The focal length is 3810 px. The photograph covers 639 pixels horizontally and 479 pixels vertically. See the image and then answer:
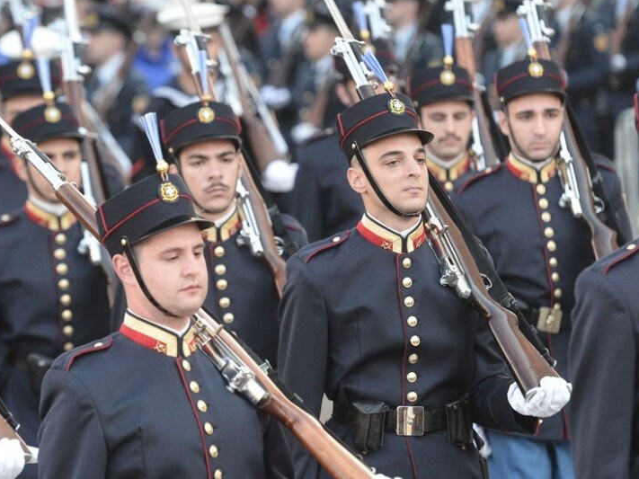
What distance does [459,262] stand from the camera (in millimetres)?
12186

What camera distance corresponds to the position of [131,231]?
10.0 m

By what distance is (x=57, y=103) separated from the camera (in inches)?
685

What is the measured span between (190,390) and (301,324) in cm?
190

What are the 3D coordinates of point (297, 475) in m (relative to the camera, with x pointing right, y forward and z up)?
(-0.07, 11.71, -0.73)

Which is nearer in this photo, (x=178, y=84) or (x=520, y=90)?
(x=520, y=90)

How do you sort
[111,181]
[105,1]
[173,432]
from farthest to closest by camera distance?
1. [105,1]
2. [111,181]
3. [173,432]

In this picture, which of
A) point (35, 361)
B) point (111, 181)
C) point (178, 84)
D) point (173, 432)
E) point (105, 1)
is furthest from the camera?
point (105, 1)

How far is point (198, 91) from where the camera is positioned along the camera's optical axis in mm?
16803

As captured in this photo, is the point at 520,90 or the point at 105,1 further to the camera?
the point at 105,1

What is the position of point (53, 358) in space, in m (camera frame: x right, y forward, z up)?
(-1.09, 15.62, -0.49)

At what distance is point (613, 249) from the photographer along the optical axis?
50.3 feet

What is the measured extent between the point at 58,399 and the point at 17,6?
48.1 feet

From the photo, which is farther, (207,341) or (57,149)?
(57,149)

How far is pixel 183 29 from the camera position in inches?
699

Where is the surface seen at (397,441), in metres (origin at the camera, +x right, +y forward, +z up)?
(0.24, 11.79, -0.63)

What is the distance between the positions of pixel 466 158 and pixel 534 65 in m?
2.16

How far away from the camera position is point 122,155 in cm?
2738

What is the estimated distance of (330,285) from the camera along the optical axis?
471 inches

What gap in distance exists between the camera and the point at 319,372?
11786 millimetres

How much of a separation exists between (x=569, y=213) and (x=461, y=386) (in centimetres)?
366

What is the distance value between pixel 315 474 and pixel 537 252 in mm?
3917

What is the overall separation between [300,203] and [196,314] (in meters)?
8.51
